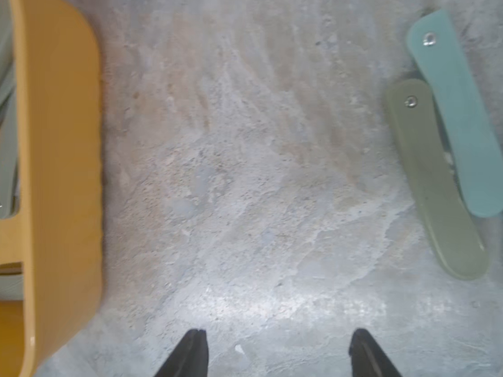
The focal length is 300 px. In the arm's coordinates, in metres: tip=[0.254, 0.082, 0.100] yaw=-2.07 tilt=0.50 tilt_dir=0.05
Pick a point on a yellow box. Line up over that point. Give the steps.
Yellow box: pixel (62, 165)
Going straight down, the gripper lands at: (320, 250)
Error right in the image ≈ -0.142 m
Error up in the image ≈ 0.048 m
Image right, in the arm's axes = (cos(yaw), sin(yaw)) = (cos(-2.07), sin(-2.07)) = (-0.479, -0.878)
Image up, in the arm's axes = (-sin(yaw), cos(yaw)) = (0.878, -0.479)
Move = error right × image right + error up × image up = -0.142 × (-0.479, -0.878) + 0.048 × (0.878, -0.479) = (0.110, 0.102) m
Target = tip + move = (0.254, 0.082) + (0.110, 0.102) = (0.364, 0.184) m
Length of the move = √(0.110² + 0.102²) = 0.150 m
Already lined up (within 0.02 m)? 0.150 ≥ 0.02, so no
